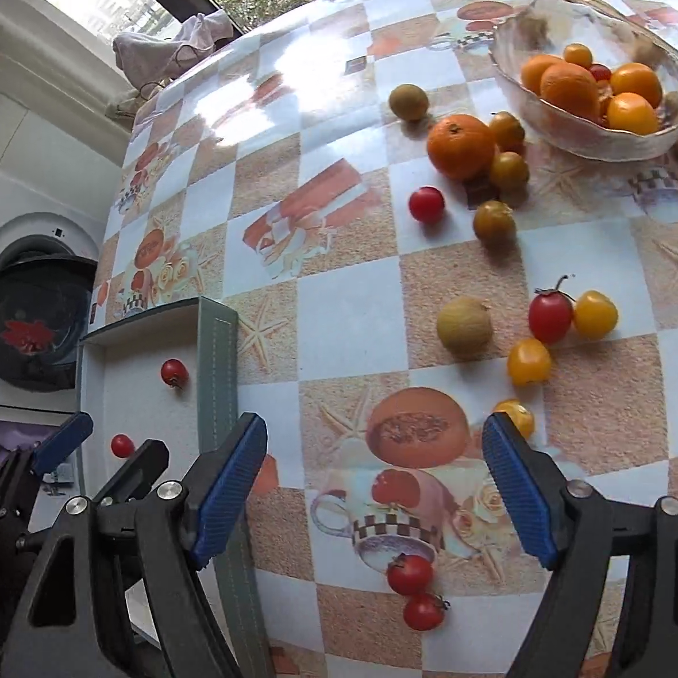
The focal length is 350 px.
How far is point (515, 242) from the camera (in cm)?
17.0
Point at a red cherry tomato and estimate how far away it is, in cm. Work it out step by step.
Position in the image: (425, 205)
Endpoints: (408, 205), (445, 205)
Size in pixels = 445 − 408 = 37 px
Real size ≈ 2.0 cm
Distance = focal length × real size / size in pixels = 350 × 2.0 / 37 = 18.9 cm
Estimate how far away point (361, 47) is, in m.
0.25
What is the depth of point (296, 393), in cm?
20.0
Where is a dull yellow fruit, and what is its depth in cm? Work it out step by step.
Position in the image: (463, 322)
Endpoints: (451, 300), (478, 353)
Size in pixels = √((478 − 451)² + (353 − 300)²) = 59 px
Real size ≈ 2.6 cm
Distance = focal length × real size / size in pixels = 350 × 2.6 / 59 = 15.4 cm
